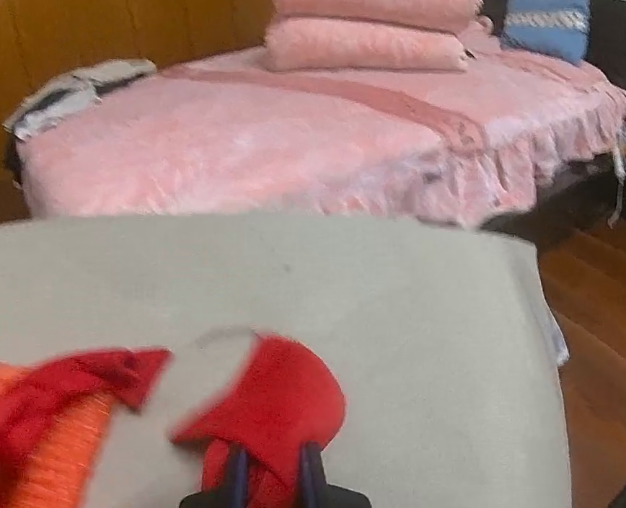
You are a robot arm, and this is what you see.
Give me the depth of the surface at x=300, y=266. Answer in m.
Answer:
0.293 meters
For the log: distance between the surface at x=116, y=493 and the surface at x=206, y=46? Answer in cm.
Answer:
344.6 centimeters
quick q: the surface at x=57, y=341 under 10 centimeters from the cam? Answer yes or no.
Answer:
no
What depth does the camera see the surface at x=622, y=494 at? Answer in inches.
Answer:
5.1 inches
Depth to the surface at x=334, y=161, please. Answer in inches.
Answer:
25.3 inches
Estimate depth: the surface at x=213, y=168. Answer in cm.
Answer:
61.3 centimeters
